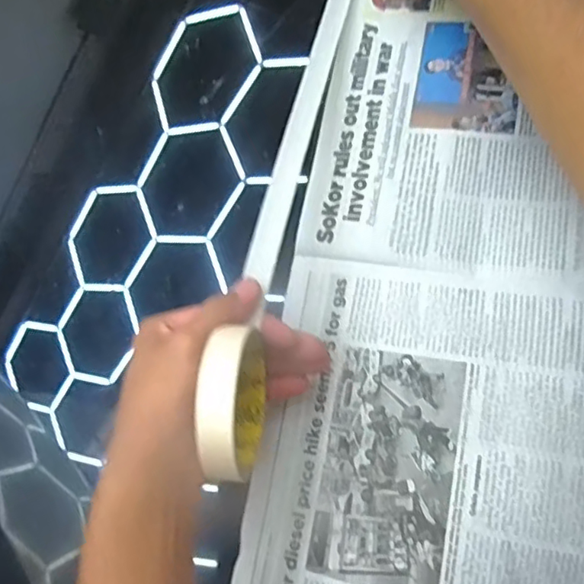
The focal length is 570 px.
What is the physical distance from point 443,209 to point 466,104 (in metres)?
0.086

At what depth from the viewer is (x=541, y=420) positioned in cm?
34.5

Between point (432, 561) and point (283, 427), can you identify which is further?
point (283, 427)

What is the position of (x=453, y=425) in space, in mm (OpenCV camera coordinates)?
(102, 84, 360)

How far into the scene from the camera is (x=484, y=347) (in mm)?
364

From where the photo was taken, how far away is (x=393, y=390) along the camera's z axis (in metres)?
0.376

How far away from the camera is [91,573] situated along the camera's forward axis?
0.873 ft

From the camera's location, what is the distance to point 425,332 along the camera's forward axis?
0.380 metres

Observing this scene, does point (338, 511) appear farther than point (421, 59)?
No

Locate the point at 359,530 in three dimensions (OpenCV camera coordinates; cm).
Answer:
(4.3, 15.0, 35.8)

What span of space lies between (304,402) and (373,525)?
0.090m

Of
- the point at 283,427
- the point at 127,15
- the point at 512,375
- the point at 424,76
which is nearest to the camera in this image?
the point at 512,375

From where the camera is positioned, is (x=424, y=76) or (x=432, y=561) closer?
(x=432, y=561)

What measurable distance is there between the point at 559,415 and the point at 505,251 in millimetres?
111

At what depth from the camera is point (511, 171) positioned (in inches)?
15.90

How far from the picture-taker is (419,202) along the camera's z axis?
1.339 feet

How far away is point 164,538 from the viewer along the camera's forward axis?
28.5 cm

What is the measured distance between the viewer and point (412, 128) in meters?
0.427

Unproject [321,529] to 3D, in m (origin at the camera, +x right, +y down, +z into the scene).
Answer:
(0.019, 0.154, 0.366)

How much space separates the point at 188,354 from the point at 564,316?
0.234m

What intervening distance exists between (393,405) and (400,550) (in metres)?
0.088

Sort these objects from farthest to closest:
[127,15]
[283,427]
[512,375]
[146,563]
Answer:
[127,15] → [283,427] → [512,375] → [146,563]

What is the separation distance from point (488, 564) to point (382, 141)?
0.293 meters
